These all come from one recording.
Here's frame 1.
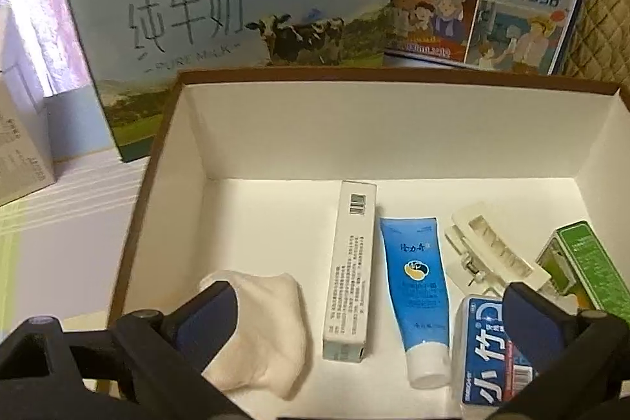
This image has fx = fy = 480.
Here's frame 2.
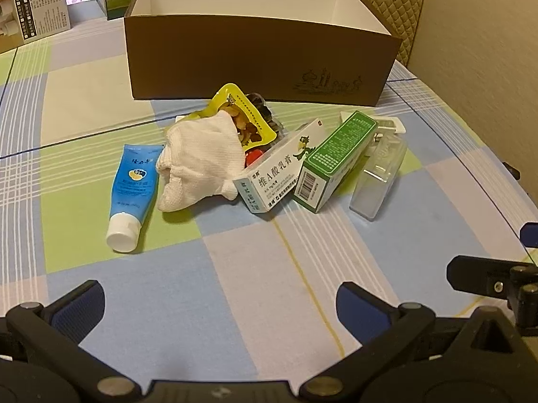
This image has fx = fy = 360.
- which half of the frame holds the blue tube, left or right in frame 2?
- left
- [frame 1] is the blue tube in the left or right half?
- right
